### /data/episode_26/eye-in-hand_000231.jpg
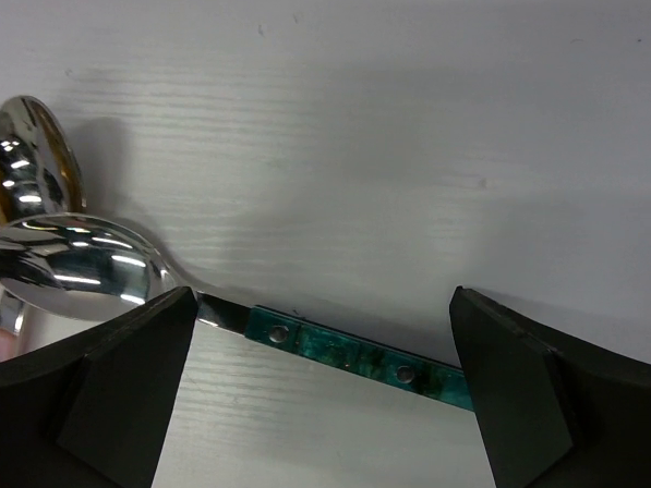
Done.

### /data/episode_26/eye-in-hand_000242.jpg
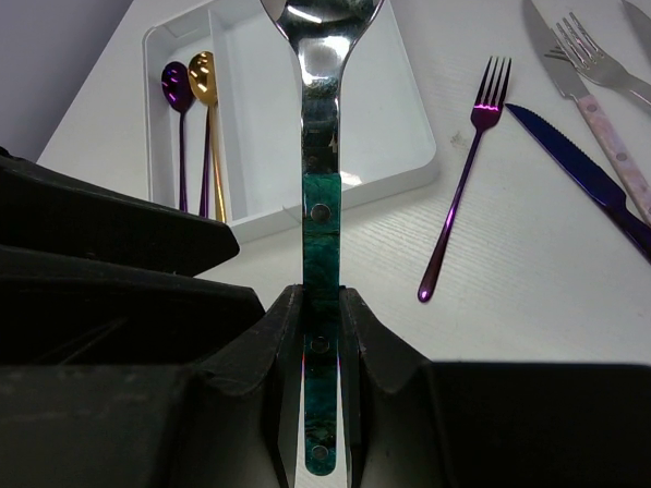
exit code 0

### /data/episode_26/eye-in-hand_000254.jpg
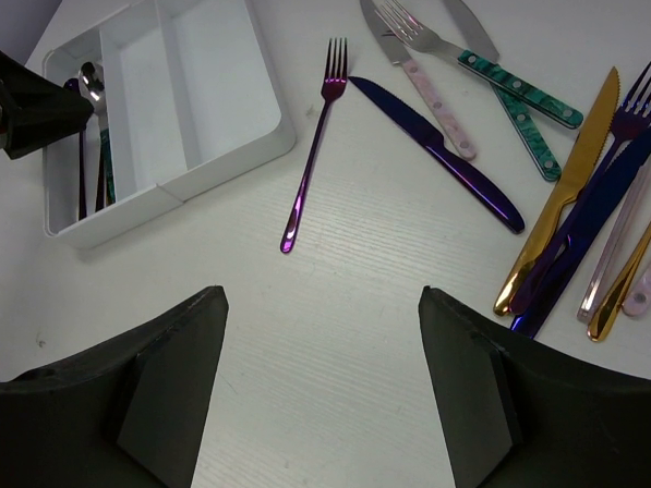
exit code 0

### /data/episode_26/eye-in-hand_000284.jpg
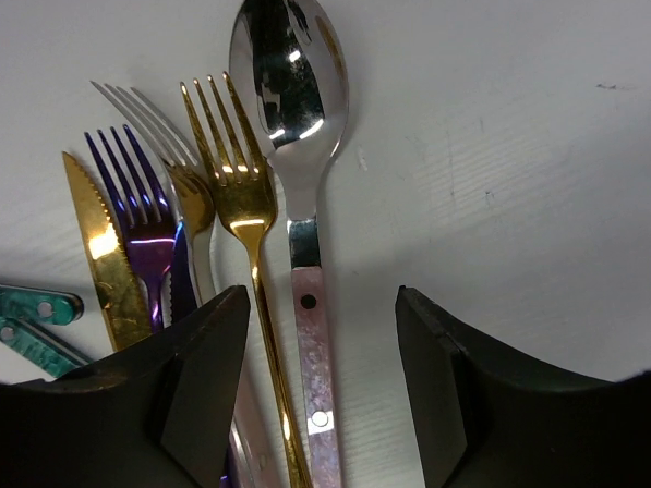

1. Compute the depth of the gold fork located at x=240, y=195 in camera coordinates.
16.1 cm
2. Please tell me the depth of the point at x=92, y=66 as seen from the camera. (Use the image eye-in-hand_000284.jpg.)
16.7 cm
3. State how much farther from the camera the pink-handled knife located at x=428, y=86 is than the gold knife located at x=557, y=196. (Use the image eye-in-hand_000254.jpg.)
6.2 cm
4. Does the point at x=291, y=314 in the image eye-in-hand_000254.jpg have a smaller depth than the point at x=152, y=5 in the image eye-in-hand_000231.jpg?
No
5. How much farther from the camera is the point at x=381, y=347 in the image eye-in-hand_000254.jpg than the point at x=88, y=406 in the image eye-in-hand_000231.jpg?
23.7 cm
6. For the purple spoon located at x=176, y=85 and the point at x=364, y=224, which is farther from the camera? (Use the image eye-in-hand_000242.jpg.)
The purple spoon located at x=176, y=85
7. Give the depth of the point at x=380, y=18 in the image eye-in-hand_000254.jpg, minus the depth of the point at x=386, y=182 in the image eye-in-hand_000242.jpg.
7.2 cm
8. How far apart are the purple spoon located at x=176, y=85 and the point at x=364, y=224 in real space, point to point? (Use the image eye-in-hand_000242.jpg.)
26.2 cm
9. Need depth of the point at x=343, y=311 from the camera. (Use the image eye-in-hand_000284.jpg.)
16.5 cm
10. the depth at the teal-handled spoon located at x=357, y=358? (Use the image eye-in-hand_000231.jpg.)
15.7 cm
